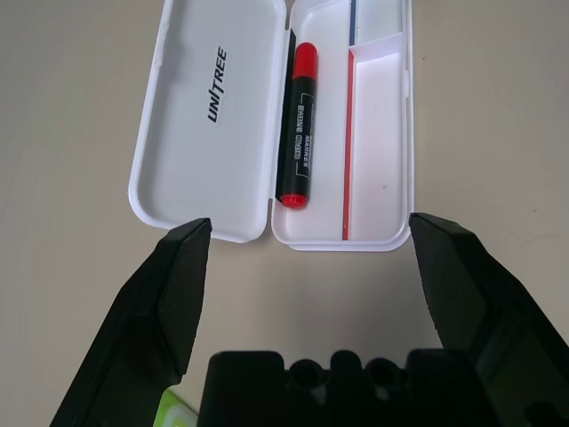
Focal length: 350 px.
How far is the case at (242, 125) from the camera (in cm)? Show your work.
Actual size ≈ 15.5 cm
Opposite edges: (140, 125), (412, 125)
Size in pixels = 412 - 140 = 272 px
Depth = focal length · actual size / size in pixels = 350 · 15.5 / 272 = 19.9 cm
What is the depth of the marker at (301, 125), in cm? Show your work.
Actual size ≈ 1.6 cm
Opposite edges: (288, 124), (313, 127)
Size in pixels = √((313 - 288)² + (127 - 124)²) = 25 px
Depth = focal length · actual size / size in pixels = 350 · 1.6 / 25 = 22.4 cm
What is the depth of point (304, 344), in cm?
20.4
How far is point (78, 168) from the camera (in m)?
0.344
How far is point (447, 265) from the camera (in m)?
0.096
